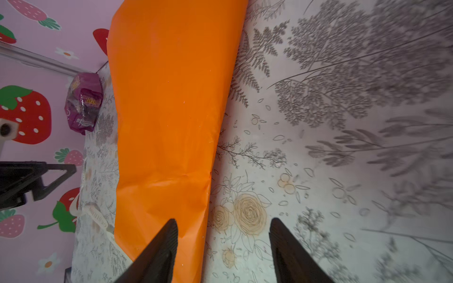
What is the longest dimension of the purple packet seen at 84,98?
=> roughly 19.0 centimeters
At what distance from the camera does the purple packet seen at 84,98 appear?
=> roughly 49.1 centimeters
